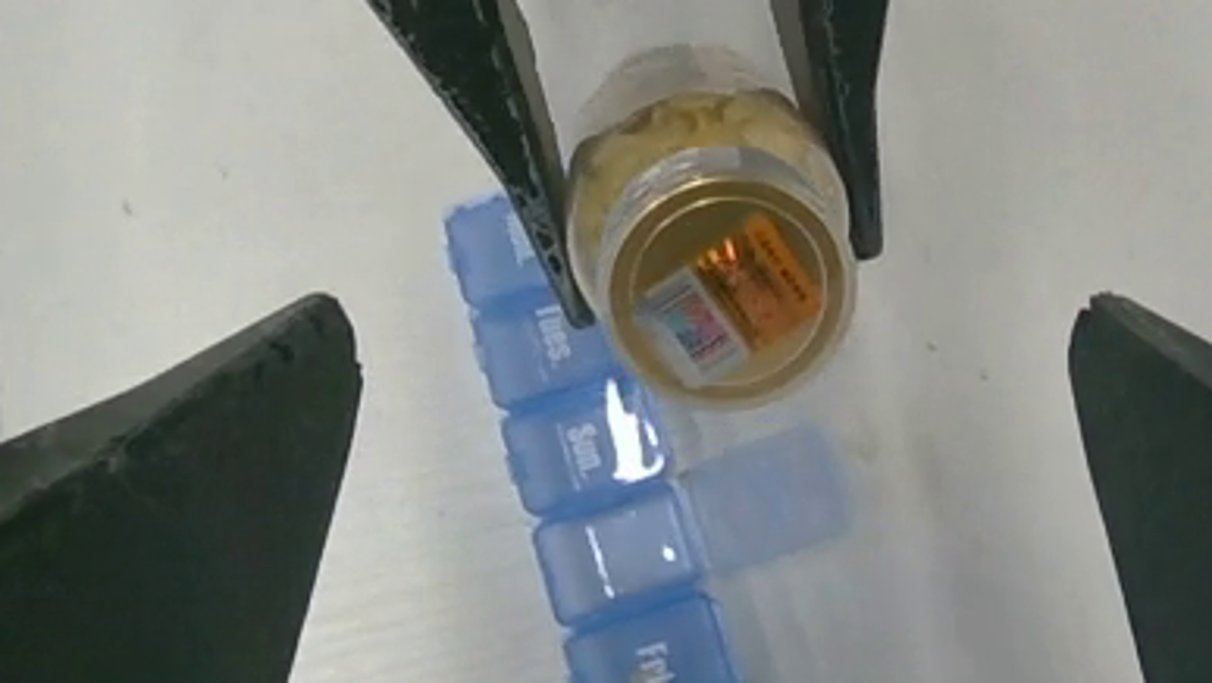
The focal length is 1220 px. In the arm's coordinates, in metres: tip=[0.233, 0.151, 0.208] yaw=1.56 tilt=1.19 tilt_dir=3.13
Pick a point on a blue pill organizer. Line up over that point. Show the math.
Blue pill organizer: pixel (615, 596)
Spot straight below the gripper: (720, 375)
Gap right in the picture ≈ -0.028 m
Gap up in the picture ≈ -0.035 m
Picture right, in the arm's axes = (cos(yaw), sin(yaw)) = (cos(1.56), sin(1.56)) = (0.011, 1.000)
Picture up, in the arm's axes = (-sin(yaw), cos(yaw)) = (-1.000, 0.011)
Move = gap right × picture right + gap up × picture up = -0.028 × (0.011, 1.000) + (-0.035) × (-1.000, 0.011) = (0.035, -0.028) m
Target = tip + move = (0.233, 0.151) + (0.035, -0.028) = (0.268, 0.123) m
Length of the move = √(0.035² + (-0.028)²) = 0.045 m
Lined up before moving (within 0.02 m)? 0.045 ≥ 0.02, so no
